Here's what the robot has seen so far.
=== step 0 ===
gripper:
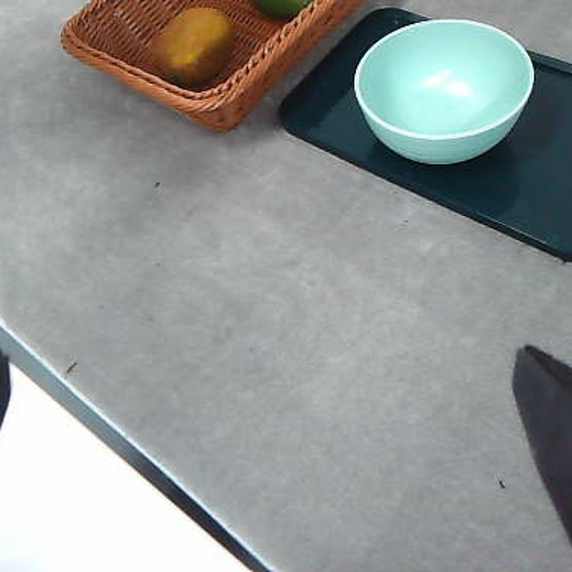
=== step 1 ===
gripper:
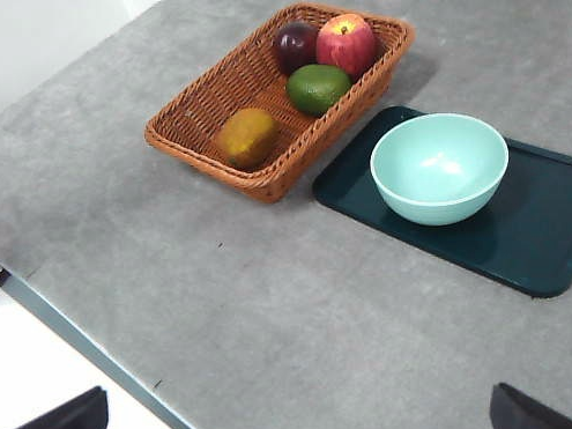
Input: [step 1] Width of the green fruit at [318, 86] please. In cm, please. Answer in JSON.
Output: {"estimate_cm": 6.2}
